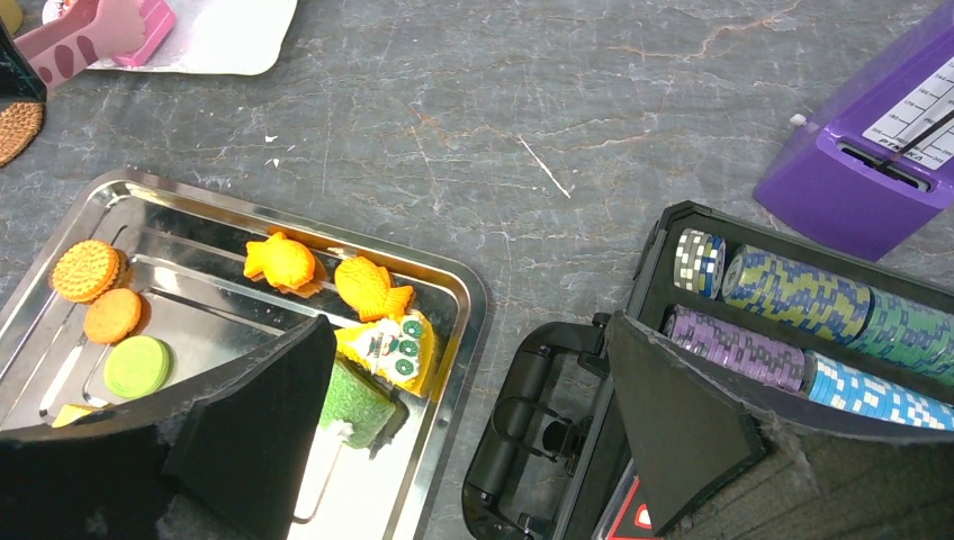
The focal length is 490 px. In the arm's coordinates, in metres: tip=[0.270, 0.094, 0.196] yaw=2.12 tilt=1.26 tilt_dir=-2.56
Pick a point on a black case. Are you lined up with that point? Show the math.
Black case: at (539, 393)
Where the gripper would land if lowered straight down: (493, 398)
Offset right in the image: about 0.029 m
Offset up in the image: about 0.001 m
Image right, in the arm's axes = (cos(yaw), sin(yaw)) = (cos(2.12), sin(2.12)) = (-0.522, 0.853)
Image up, in the arm's axes = (-sin(yaw), cos(yaw)) = (-0.853, -0.522)
Move = offset right * image right + offset up * image up = 0.029 * (-0.522, 0.853) + 0.001 * (-0.853, -0.522) = (-0.016, 0.024) m
Target = tip + move = (0.270, 0.094) + (-0.016, 0.024) = (0.254, 0.118) m
Distance to move = sqrt((-0.016)^2 + 0.024^2) = 0.029 m
Lined up (within 0.02 m)? 0.029 >= 0.02, so no
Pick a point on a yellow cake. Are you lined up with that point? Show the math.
Yellow cake: at (388, 343)
Where the gripper would land if lowered straight down: (493, 398)
Offset right in the image: about -0.064 m
Offset up in the image: about 0.028 m
Image right, in the arm's axes = (cos(yaw), sin(yaw)) = (cos(2.12), sin(2.12)) = (-0.522, 0.853)
Image up, in the arm's axes = (-sin(yaw), cos(yaw)) = (-0.853, -0.522)
Move = offset right * image right + offset up * image up = -0.064 * (-0.522, 0.853) + 0.028 * (-0.853, -0.522) = (0.010, -0.069) m
Target = tip + move = (0.270, 0.094) + (0.010, -0.069) = (0.280, 0.025) m
Distance to move = sqrt(0.010^2 + (-0.069)^2) = 0.070 m
Lined up (within 0.02 m)? 0.070 >= 0.02, so no
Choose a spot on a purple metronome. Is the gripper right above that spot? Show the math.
Purple metronome: at (866, 169)
Where the gripper would land if lowered straight down: (493, 398)
Offset right in the image: about 0.229 m
Offset up in the image: about 0.126 m
Image right, in the arm's axes = (cos(yaw), sin(yaw)) = (cos(2.12), sin(2.12)) = (-0.522, 0.853)
Image up, in the arm's axes = (-sin(yaw), cos(yaw)) = (-0.853, -0.522)
Move = offset right * image right + offset up * image up = 0.229 * (-0.522, 0.853) + 0.126 * (-0.853, -0.522) = (-0.227, 0.130) m
Target = tip + move = (0.270, 0.094) + (-0.227, 0.130) = (0.043, 0.224) m
Distance to move = sqrt((-0.227)^2 + 0.130^2) = 0.262 m
Lined up (within 0.02 m)? 0.262 >= 0.02, so no
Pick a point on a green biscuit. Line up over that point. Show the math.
Green biscuit: at (137, 366)
Where the gripper would land if lowered straight down: (493, 398)
Offset right in the image: about -0.250 m
Offset up in the image: about 0.022 m
Image right, in the arm's axes = (cos(yaw), sin(yaw)) = (cos(2.12), sin(2.12)) = (-0.522, 0.853)
Image up, in the arm's axes = (-sin(yaw), cos(yaw)) = (-0.853, -0.522)
Move = offset right * image right + offset up * image up = -0.250 * (-0.522, 0.853) + 0.022 * (-0.853, -0.522) = (0.112, -0.225) m
Target = tip + move = (0.270, 0.094) + (0.112, -0.225) = (0.382, -0.131) m
Distance to move = sqrt(0.112^2 + (-0.225)^2) = 0.251 m
Lined up before moving (within 0.02 m)? 0.251 >= 0.02, so no
